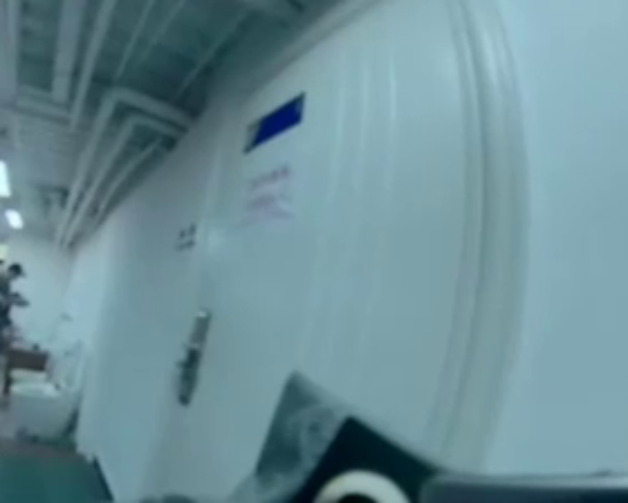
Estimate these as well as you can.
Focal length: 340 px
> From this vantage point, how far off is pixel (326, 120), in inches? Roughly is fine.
Maybe 38 in.
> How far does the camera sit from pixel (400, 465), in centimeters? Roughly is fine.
About 17 cm from the camera.
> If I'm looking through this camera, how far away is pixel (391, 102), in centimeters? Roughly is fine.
Approximately 81 cm.
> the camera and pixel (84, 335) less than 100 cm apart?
nope
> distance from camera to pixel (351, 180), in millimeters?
Pixel (351, 180) sits about 829 mm away.
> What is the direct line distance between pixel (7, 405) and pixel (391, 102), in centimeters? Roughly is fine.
About 387 cm, straight-line.
